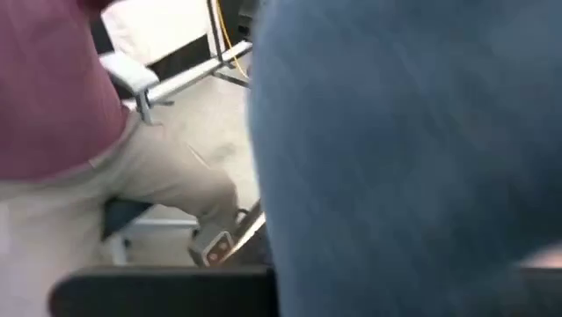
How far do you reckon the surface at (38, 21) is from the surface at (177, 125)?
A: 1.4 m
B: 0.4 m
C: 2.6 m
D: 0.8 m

A

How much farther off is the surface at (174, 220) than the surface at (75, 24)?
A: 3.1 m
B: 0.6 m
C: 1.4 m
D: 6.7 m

B

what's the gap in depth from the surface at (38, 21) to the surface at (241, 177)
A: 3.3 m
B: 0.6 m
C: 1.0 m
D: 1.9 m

C

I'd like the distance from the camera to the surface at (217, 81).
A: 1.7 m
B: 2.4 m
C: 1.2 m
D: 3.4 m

B

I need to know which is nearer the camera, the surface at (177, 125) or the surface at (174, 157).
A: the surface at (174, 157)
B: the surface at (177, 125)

A

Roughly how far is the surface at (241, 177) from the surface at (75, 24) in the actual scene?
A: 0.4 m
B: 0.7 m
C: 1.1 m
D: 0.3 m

C

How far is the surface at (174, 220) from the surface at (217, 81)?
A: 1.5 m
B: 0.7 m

A

